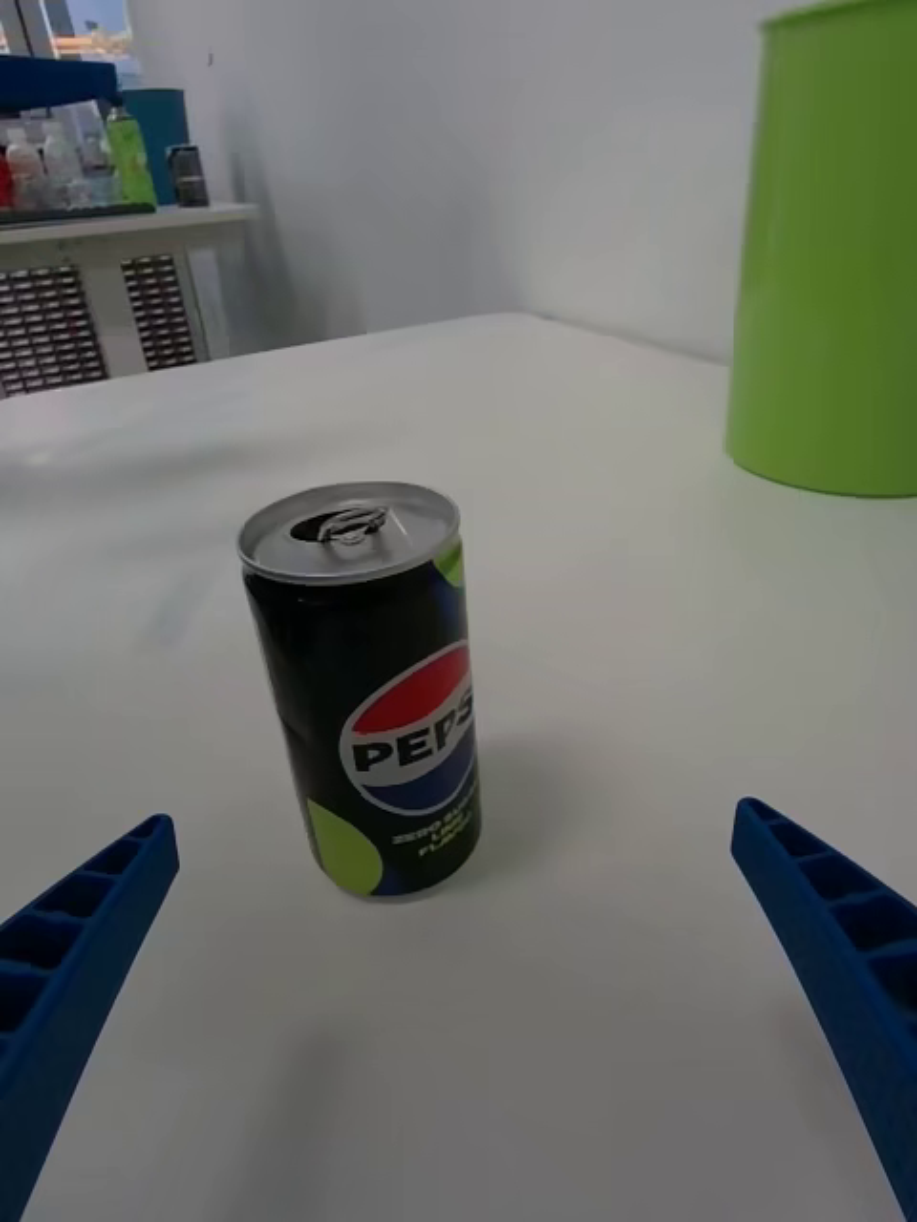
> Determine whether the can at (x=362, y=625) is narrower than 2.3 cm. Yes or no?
no
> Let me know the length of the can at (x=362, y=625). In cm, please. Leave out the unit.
11.0
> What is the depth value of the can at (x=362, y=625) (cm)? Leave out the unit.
15.9
